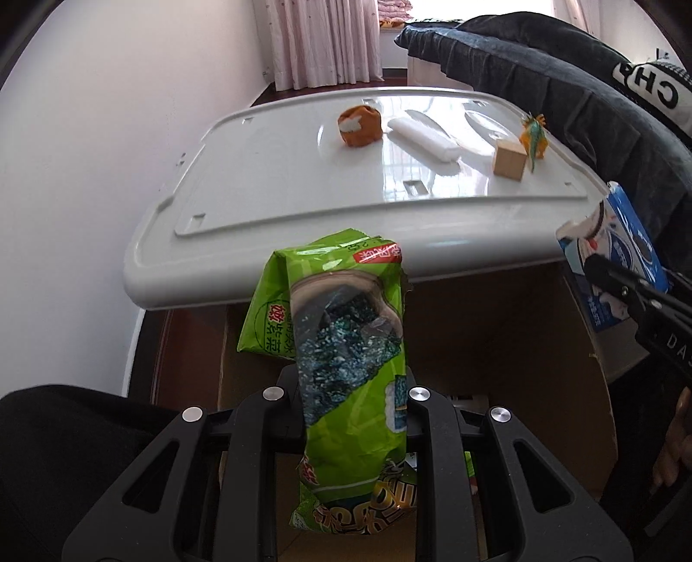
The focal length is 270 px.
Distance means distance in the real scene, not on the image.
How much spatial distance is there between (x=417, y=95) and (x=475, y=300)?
0.41 meters

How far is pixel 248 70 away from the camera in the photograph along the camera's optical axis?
118.0cm

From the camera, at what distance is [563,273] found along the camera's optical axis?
8.46 inches

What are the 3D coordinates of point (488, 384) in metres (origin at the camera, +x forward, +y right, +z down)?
(0.411, 0.255, 0.187)

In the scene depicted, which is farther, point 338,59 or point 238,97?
point 338,59

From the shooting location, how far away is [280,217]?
0.22m

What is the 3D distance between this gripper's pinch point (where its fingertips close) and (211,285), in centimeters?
12.5

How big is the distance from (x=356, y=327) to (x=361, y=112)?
29.7cm

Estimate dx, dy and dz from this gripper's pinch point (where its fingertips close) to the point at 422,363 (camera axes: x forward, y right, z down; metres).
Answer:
(0.326, 0.136, 0.115)

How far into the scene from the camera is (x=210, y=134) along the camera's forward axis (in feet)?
1.29

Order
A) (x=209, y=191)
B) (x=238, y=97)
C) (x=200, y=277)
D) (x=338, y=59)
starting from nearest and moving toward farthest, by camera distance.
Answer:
(x=200, y=277)
(x=209, y=191)
(x=238, y=97)
(x=338, y=59)

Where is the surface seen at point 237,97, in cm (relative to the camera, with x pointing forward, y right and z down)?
(107.6, -58.6, -98.0)

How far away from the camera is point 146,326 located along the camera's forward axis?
50.6 centimetres

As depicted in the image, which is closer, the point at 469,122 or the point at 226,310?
the point at 226,310

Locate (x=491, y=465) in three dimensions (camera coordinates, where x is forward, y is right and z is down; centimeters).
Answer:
(5.1, 3.9, 5.0)

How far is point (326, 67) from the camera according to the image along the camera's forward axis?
1463 mm

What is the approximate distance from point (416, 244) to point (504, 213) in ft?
0.34

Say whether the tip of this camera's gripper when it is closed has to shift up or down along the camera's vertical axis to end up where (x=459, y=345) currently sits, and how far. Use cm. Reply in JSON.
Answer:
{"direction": "down", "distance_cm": 6.8}

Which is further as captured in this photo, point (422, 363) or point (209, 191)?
point (422, 363)

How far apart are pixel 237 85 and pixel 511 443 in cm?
162.0

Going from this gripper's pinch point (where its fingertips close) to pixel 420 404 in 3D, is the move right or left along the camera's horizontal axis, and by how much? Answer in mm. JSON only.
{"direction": "right", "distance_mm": 22}

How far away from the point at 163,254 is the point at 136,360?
1.416 ft

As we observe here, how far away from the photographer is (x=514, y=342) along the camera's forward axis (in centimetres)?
32.7

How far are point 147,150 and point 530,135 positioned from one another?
852 millimetres

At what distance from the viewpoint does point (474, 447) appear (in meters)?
0.06

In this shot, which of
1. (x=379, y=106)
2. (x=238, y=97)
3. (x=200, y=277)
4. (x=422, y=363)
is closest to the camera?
(x=200, y=277)

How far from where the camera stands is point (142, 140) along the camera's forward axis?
0.48 metres
